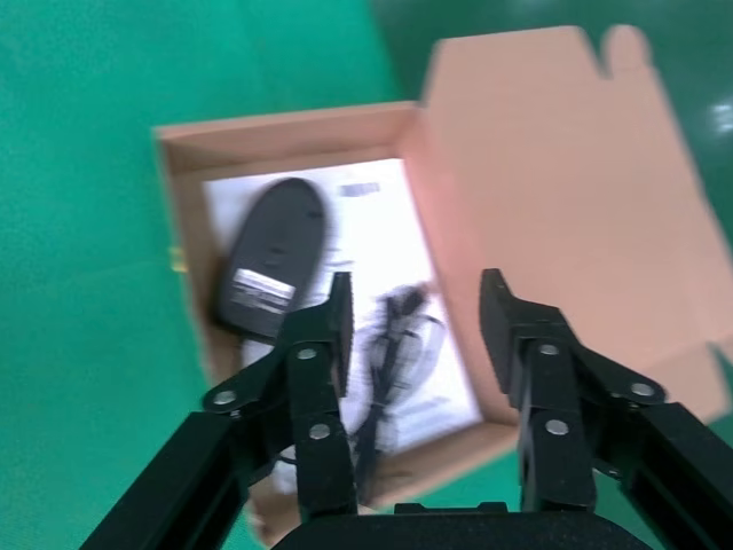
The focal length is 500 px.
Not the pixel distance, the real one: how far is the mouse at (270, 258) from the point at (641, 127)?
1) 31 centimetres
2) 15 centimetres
1
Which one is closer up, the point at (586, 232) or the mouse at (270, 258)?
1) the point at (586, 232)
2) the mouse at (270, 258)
2
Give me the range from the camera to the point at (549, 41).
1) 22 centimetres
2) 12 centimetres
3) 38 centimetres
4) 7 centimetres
3
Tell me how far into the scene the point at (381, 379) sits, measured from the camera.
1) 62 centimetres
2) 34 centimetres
2
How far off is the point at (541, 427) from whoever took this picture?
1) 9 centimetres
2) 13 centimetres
1
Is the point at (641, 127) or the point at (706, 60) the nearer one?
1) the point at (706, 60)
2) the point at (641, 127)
2
